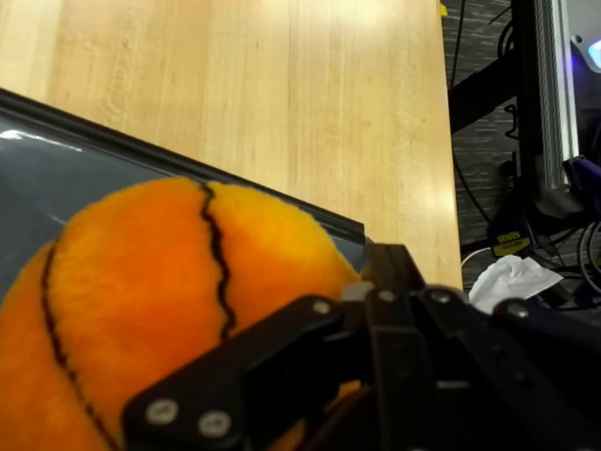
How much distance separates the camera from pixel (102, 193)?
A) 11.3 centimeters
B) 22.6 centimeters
B
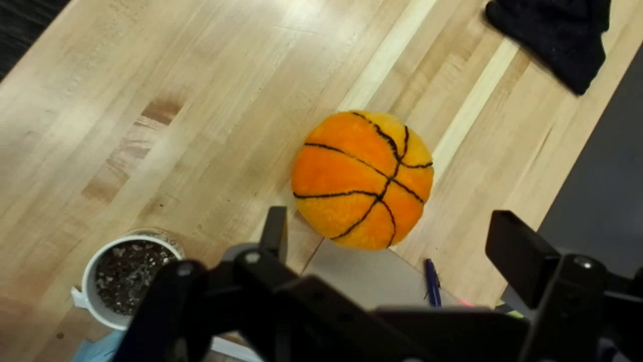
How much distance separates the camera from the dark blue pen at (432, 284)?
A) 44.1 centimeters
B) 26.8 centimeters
A
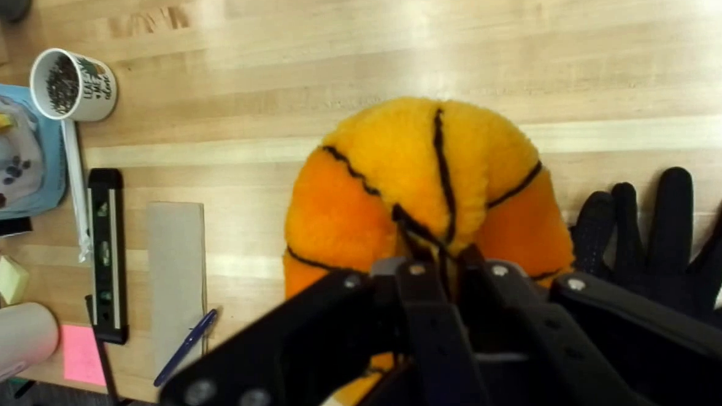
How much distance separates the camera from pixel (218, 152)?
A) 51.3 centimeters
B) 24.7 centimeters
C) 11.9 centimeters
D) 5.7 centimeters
A
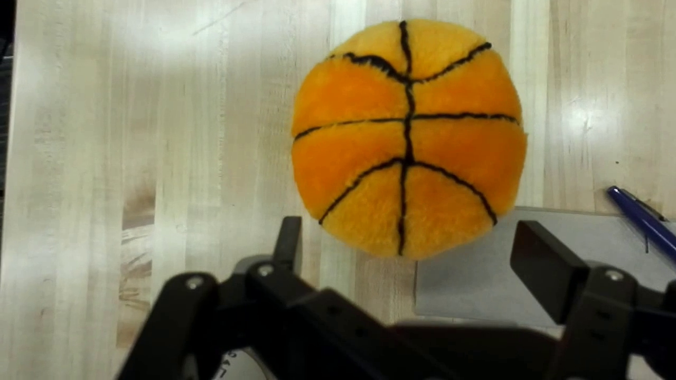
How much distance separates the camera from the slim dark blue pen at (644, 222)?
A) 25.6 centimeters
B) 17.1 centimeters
A
